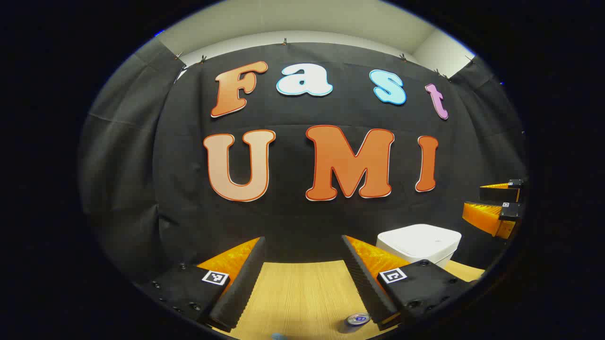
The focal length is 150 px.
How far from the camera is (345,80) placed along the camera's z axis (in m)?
0.524

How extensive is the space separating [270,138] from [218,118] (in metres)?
0.268

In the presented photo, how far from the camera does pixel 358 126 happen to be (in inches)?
21.42

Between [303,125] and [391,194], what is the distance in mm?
476

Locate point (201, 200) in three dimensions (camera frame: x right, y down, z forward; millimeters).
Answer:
(-444, 132, 547)

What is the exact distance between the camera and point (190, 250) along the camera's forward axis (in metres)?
0.476

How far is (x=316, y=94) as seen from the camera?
0.532 m

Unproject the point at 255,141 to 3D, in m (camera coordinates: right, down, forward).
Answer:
(-0.181, -0.141, 0.553)

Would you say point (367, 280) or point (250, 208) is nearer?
point (367, 280)

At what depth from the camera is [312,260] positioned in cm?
57.2

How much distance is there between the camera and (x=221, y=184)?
0.555m

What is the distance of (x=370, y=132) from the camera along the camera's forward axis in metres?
0.542

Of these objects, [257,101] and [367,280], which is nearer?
[367,280]

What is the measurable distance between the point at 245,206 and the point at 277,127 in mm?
374

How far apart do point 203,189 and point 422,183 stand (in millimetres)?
936

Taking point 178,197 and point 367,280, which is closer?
point 367,280

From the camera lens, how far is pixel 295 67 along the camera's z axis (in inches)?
20.37

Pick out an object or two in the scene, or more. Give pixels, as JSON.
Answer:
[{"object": "pop can", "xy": [358, 319]}]
